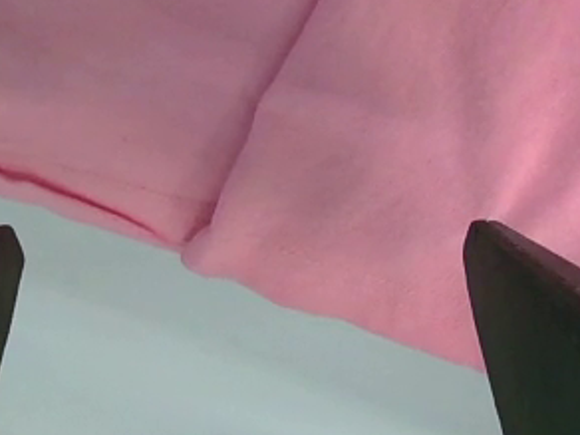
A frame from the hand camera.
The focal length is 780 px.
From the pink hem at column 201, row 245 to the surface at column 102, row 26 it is 7.2 centimetres.
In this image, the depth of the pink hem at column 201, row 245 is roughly 21.7 centimetres.
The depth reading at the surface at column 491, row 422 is 30.3 centimetres.
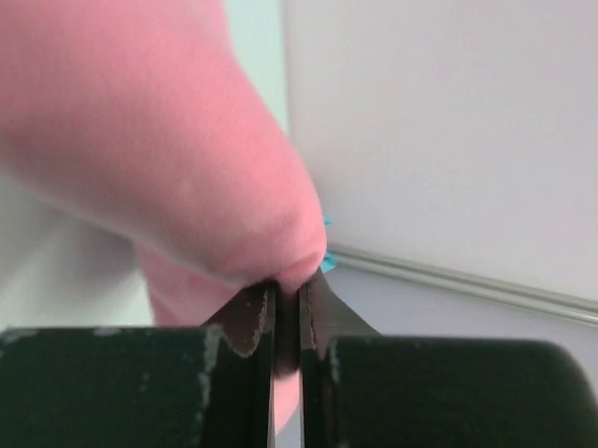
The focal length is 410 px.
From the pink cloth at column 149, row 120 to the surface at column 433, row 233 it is 54.0 centimetres.
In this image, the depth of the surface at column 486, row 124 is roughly 45.9 centimetres.
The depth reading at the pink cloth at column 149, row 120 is 11.6 centimetres.
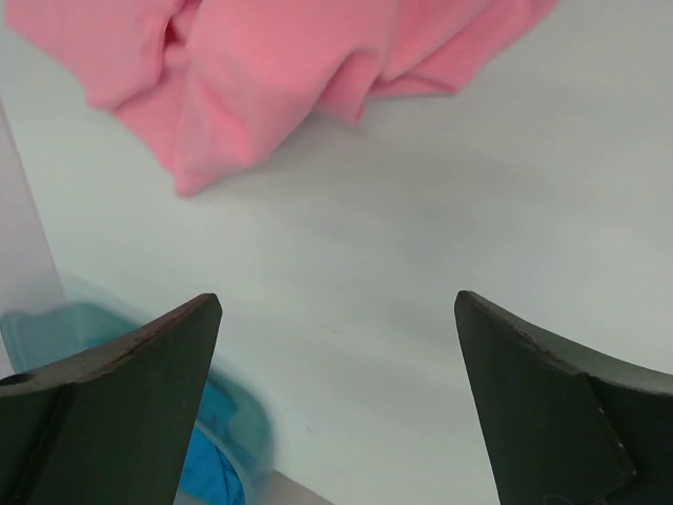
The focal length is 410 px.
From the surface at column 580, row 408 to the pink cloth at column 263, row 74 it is 16.8 centimetres.
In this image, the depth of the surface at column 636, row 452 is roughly 6.1 centimetres.
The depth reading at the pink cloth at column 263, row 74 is 17.8 centimetres.
